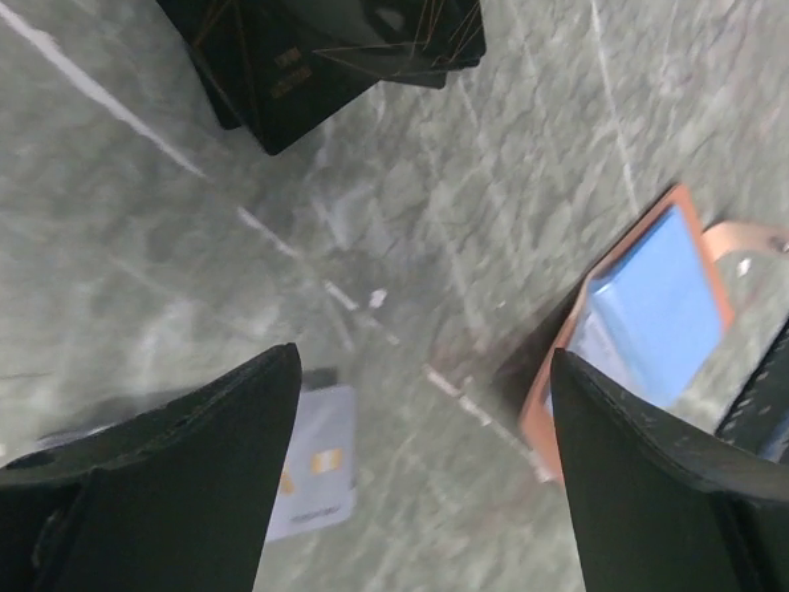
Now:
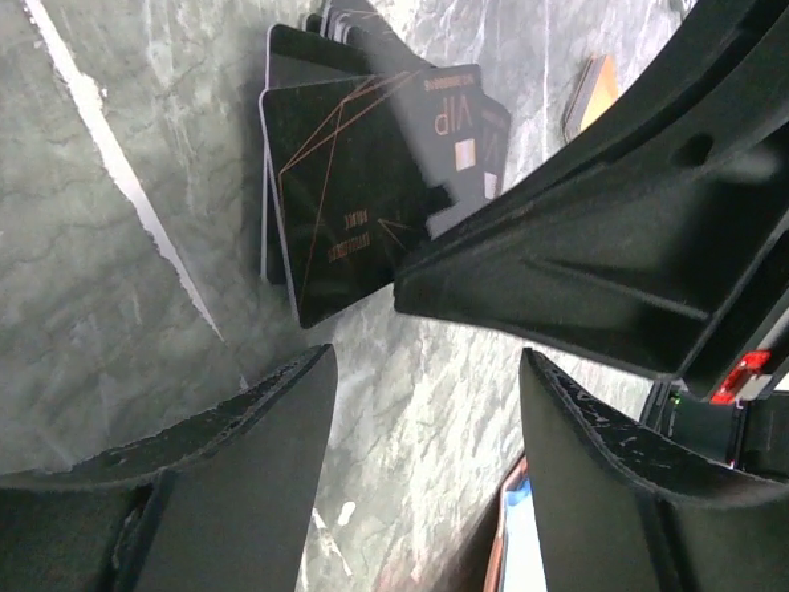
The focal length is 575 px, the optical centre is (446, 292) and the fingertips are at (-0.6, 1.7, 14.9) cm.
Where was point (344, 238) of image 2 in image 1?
[283, 76]
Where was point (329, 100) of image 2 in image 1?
out of view
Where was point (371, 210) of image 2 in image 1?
[301, 44]
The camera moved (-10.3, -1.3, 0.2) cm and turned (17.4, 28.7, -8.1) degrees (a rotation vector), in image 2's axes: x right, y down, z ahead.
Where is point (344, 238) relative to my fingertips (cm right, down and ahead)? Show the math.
In image 1: (283, 76)
Lens distortion: small
Without the rotation = (283, 76) rotated by (-17.4, -28.7, 8.1) degrees = (-52, 179)
Disparity in x = -52 - 344 = -396 px
Pixels from centre = -52 - 446 = -498 px
Depth = (focal length * move right - pixels from centre * move ahead) / disparity = (575 * (-10.3) - (-498) * 0.2) / (-396) = (-5922.5 - (-99.6)) / (-396) = -5822.9 / (-396) = 14.7 cm
Right of the camera = (x - centre x) * depth / focal length = (344 - 446) * 14.7 / 575 = -2.6 cm
Down from the camera = (y - centre y) * depth / focal length = (238 - 292) * 14.7 / 575 = -1.4 cm
From the fingertips = (right, down, depth) - fingertips = (-2.6, -1.4, 14.7) - (-0.6, 1.7, 14.9) = (-2.0, -3.1, -0.2) cm
Between the fingers? no
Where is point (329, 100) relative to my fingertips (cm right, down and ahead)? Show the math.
In image 1: out of view, so can't triangulate
Depth ≈ 13.0 cm
Right of the camera = (x - centre x) * depth / focal length = (329 - 446) * 13.0 / 575 = -2.6 cm
Down from the camera = (y - centre y) * depth / focal length = (100 - 292) * 13.0 / 575 = -4.3 cm
From the fingertips = (right, down, depth) - fingertips = (-2.6, -4.3, 13.0) - (-0.6, 1.7, 14.9) = (-2.0, -6.0, -1.9) cm
Between the fingers? no
